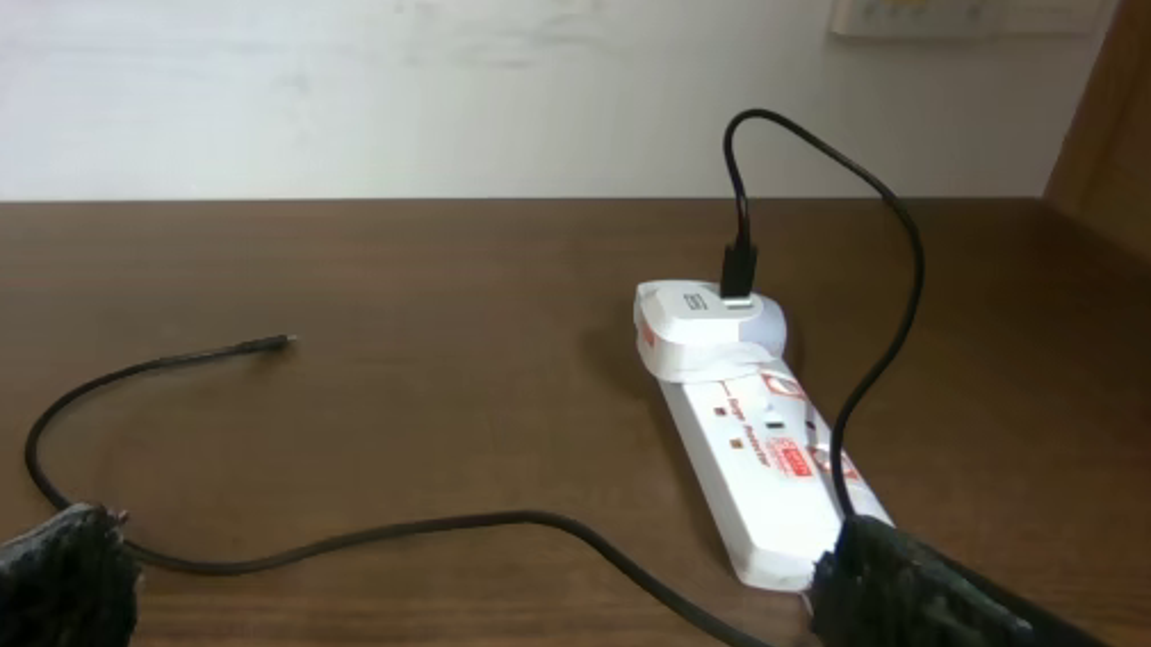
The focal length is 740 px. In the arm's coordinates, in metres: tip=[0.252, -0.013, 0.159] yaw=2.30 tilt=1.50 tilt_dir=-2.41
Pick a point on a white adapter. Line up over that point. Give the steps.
White adapter: at (712, 342)
Where the gripper would land: below the picture
Error right in the picture ≈ 0.111 m
Error up in the picture ≈ 0.234 m
Picture right, in the arm's axes = (cos(yaw), sin(yaw)) = (cos(2.30), sin(2.30)) = (-0.666, 0.746)
Picture up, in the arm's axes = (-sin(yaw), cos(yaw)) = (-0.746, -0.666)
Move = error right * picture right + error up * picture up = 0.111 * (-0.666, 0.746) + 0.234 * (-0.746, -0.666) = (-0.248, -0.073) m
New position = tip + move = (0.252, -0.013) + (-0.248, -0.073) = (0.004, -0.086) m
Distance to move = sqrt((-0.248)^2 + (-0.073)^2) = 0.259 m
Lined up before the move (within 0.02 m)? 0.259 >= 0.02, so no
